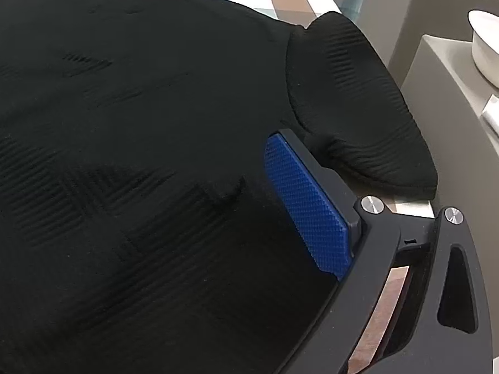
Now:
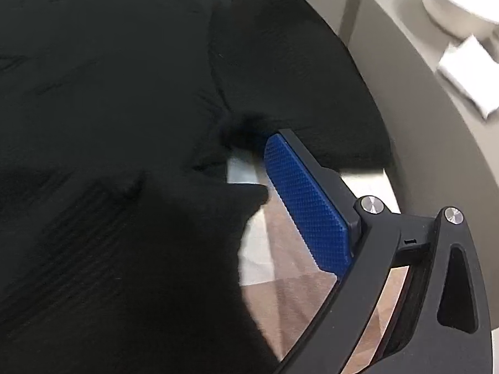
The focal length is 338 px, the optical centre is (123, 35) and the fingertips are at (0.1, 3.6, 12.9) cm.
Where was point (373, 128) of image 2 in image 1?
[423, 162]
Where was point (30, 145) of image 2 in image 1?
[110, 146]
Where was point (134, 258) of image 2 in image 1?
[223, 261]
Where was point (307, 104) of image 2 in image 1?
[371, 135]
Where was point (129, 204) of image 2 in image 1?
[224, 209]
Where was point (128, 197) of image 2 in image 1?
[223, 203]
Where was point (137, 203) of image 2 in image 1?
[233, 208]
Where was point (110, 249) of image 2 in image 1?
[200, 251]
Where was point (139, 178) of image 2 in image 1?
[238, 185]
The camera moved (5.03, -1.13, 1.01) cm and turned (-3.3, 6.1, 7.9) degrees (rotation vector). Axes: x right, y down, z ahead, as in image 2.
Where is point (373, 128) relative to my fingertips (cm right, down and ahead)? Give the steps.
Match in image 1: (423, 162)
Lens distortion: too large to triangulate
Depth ≈ 20.5 cm
Right of the camera ≈ 19.8 cm
Down from the camera ≈ 7.4 cm
Offset = (right, down, depth) - fingertips = (19.8, 7.4, 20.5) - (0.1, 3.6, 12.9) = (19.7, 3.8, 7.6) cm
If I closed now, would that point be between the fingertips? no
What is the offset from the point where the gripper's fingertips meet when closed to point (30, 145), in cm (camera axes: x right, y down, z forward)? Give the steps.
Match in image 1: (110, 146)
Lens distortion: too large to triangulate
Depth ≈ 24.8 cm
Right of the camera ≈ -7.3 cm
Down from the camera ≈ 8.6 cm
Offset = (right, down, depth) - fingertips = (-7.3, 8.6, 24.8) - (0.1, 3.6, 12.9) = (-7.4, 5.0, 11.9) cm
If I closed now, would that point be between the fingertips? no
